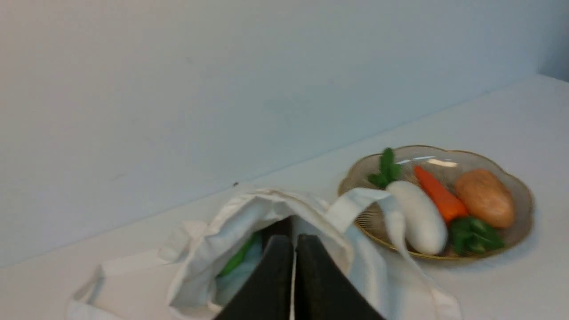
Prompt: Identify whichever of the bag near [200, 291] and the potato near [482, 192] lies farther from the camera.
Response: the potato

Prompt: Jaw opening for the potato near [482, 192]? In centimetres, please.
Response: 5.7 centimetres

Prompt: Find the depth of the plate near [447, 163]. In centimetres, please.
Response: 63.3 centimetres

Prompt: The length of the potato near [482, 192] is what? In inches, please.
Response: 3.7 inches

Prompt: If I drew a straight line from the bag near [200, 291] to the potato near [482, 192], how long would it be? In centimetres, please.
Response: 36.9 centimetres

